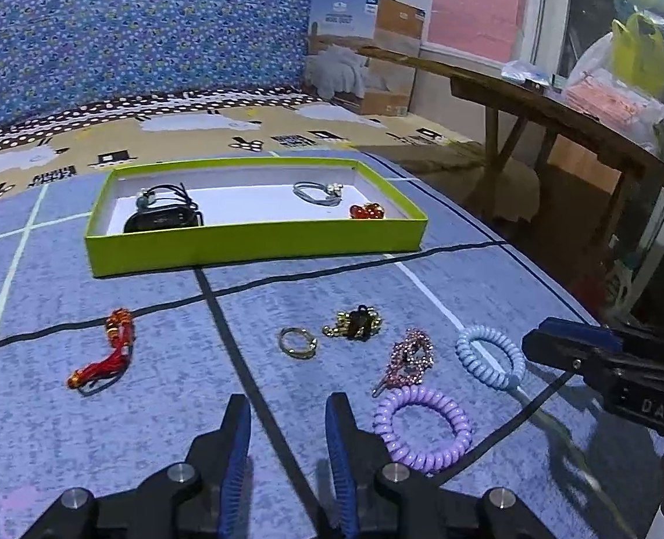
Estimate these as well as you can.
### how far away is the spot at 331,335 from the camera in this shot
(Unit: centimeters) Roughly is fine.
Maybe 21 centimeters.

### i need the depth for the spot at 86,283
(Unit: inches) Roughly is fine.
8 inches, roughly.

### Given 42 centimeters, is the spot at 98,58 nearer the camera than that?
nope

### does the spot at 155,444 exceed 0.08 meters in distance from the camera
yep

